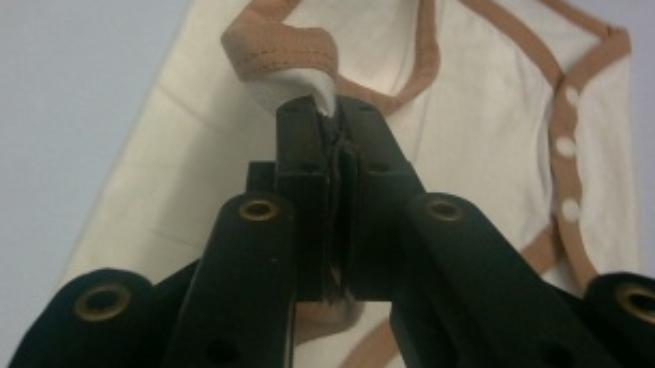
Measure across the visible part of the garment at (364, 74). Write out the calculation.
Real size ≈ 22.7 cm
Endpoints: (164, 69), (628, 81)
Size in pixels = √((628 - 164)² + (81 - 69)²) = 464 px
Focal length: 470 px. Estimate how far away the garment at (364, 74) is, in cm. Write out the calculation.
Depth = focal length · real size / size in pixels = 470 · 22.7 / 464 = 23.0 cm
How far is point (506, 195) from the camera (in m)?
0.20
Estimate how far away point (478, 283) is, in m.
0.06
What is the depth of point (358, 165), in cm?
8.4
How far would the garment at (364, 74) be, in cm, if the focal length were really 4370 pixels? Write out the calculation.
Depth = focal length · real size / size in pixels = 4370 · 22.7 / 464 = 213.8 cm
